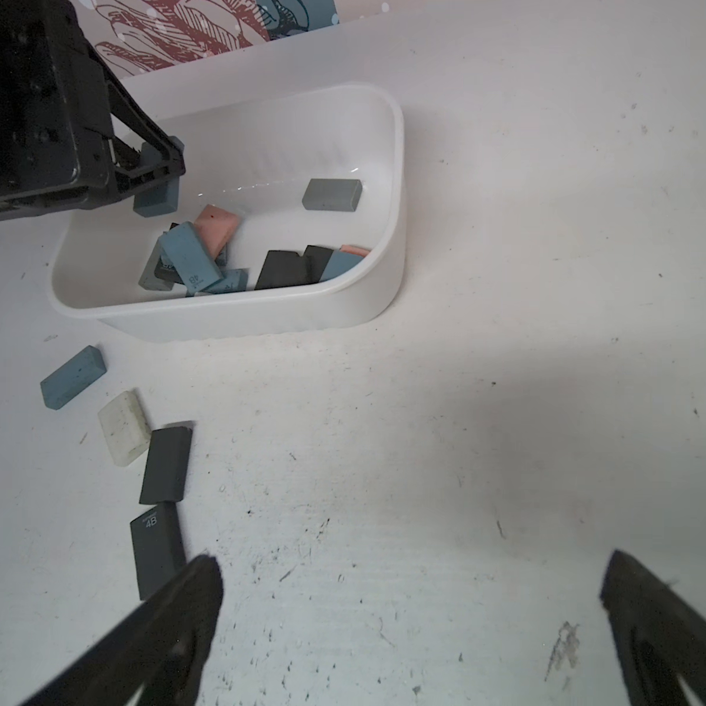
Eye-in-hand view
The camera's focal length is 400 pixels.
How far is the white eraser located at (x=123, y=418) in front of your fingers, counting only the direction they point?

0.164 m.

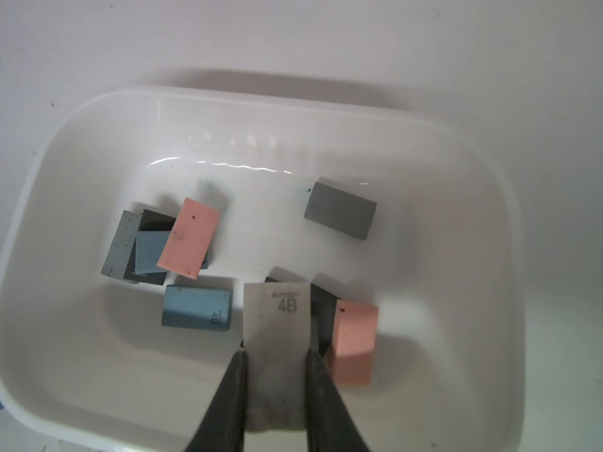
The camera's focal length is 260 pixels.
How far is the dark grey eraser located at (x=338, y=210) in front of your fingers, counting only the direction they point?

0.103 m.

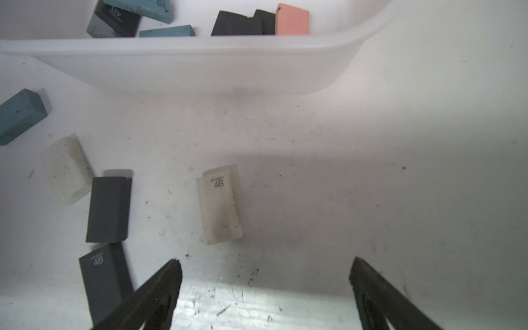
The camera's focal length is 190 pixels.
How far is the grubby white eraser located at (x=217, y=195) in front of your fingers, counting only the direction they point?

0.045 m.

